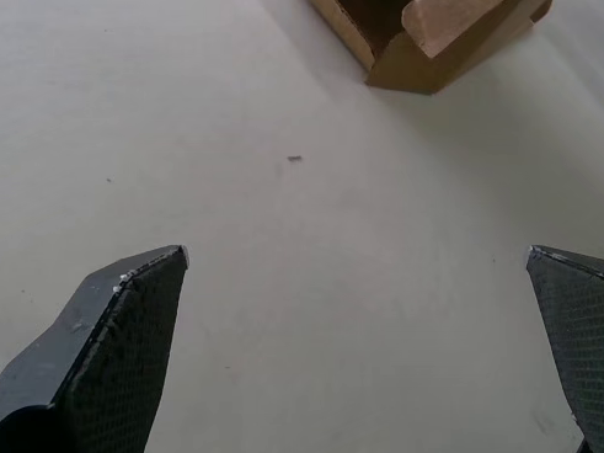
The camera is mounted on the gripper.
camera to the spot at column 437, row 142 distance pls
About 0.217 meters from the camera.
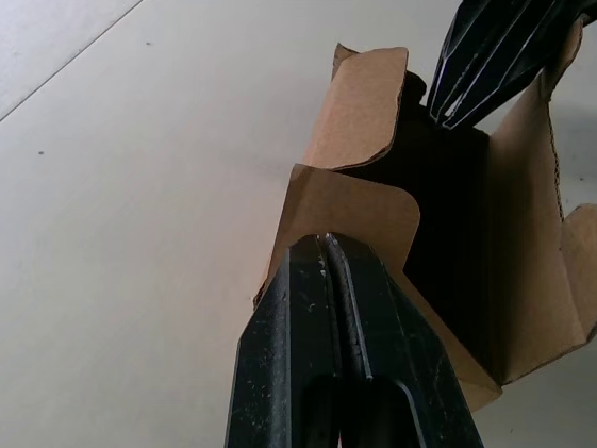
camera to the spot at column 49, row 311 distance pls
About 0.162 meters from the camera.
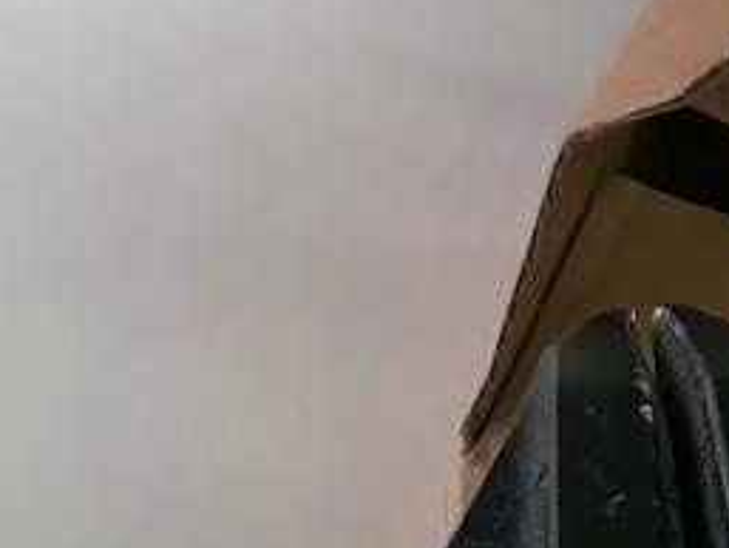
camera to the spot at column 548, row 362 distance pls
About 0.077 meters from the camera.
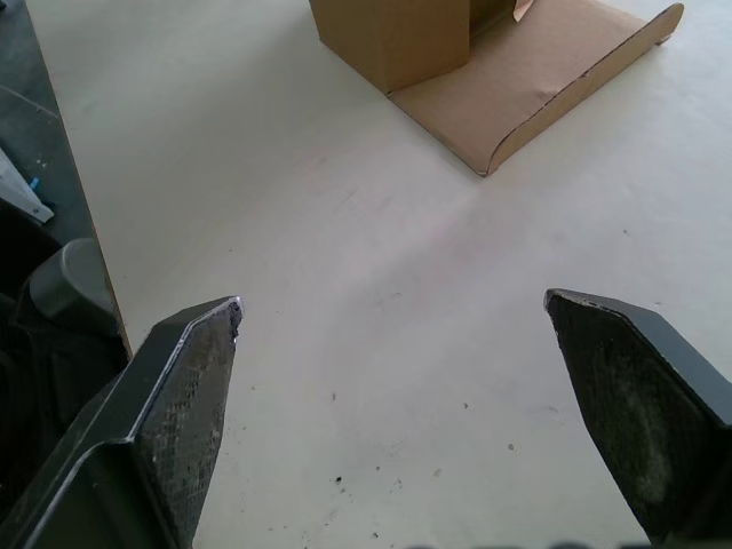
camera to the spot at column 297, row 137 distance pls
About 0.210 meters from the camera.
